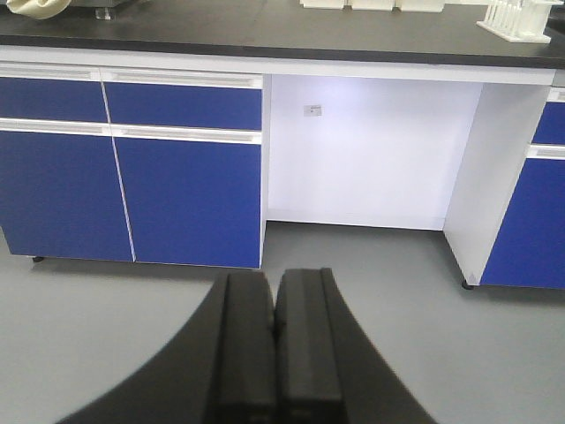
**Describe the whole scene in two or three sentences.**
A long bench with a dark countertop stands on a smooth grey floor, with blue cabinets on both sides of an open white knee space. A white rack-like object and a few other items sit on the countertop. The dark gripper fingers reach into view from the bottom of the photo.

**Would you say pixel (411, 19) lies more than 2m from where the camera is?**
no

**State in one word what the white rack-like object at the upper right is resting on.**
Countertop

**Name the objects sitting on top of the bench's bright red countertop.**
The countertop is dark, not red.

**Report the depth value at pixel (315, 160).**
It's roughly 1.51m from the lens.

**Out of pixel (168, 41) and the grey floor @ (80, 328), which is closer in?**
Looks like pixel (168, 41).

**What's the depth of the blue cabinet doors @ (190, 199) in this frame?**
Roughly 1.21m from the viewpoint.

